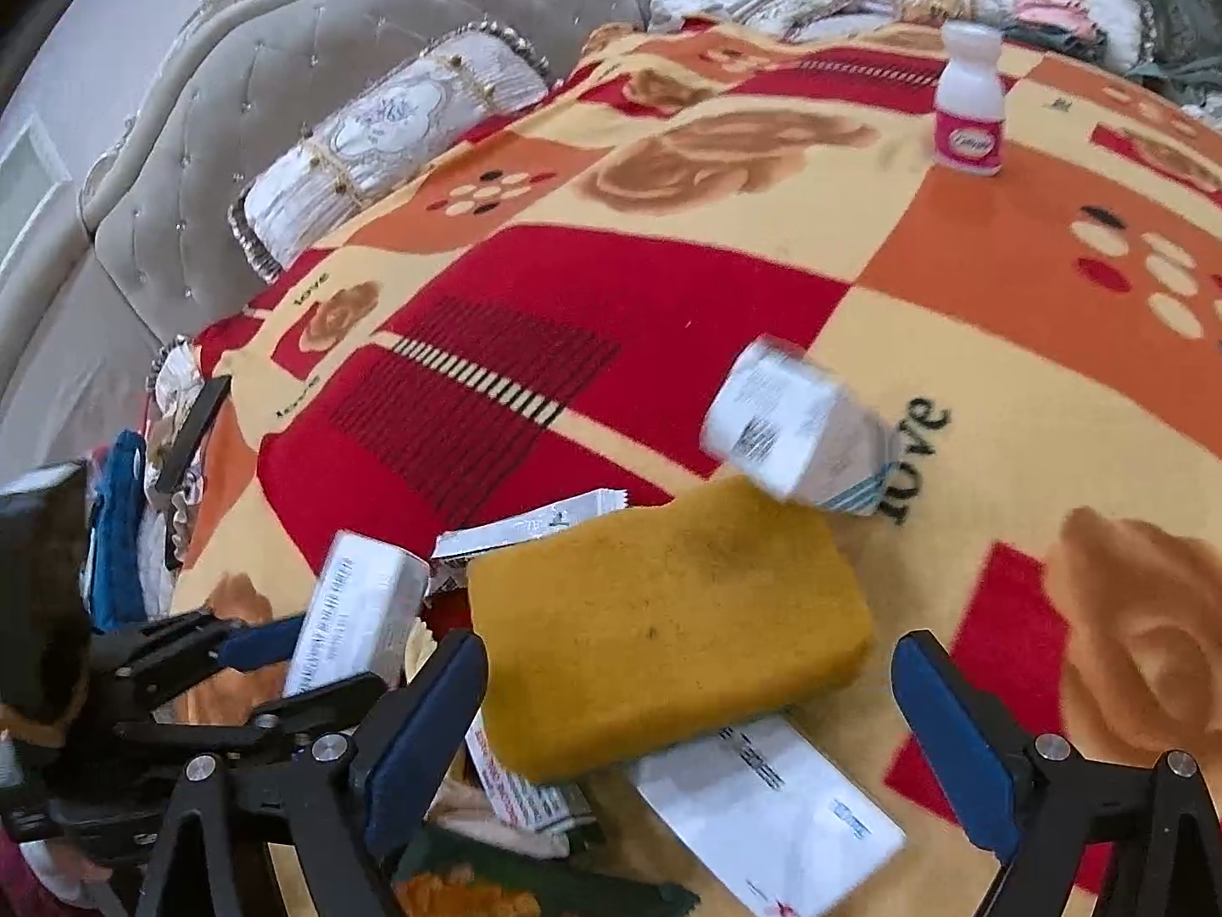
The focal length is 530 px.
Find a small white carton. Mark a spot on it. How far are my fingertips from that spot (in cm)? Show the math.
Where the fingertips would meet: at (686, 638), depth ~ 12.9 cm
Small white carton: at (789, 426), depth ~ 11.7 cm
Ahead = object depth - fingertip depth = 11.7 - 12.9 = -1.2 cm
Right of the fingertips ~ 2.3 cm
Down from the fingertips ~ -5.2 cm
Total distance = sqrt(ahead**2 + right**2 + down**2) = sqrt((-1.2)**2 + 2.3**2 + (-5.2)**2) = 5.8 cm
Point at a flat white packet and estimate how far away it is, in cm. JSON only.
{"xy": [780, 816], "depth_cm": 11.2}
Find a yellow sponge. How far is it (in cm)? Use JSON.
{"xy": [670, 621], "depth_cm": 12.1}
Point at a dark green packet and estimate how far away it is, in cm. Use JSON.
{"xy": [526, 909], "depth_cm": 9.0}
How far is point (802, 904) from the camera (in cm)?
9.8
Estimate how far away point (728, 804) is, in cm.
11.6
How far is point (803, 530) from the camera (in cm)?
13.3
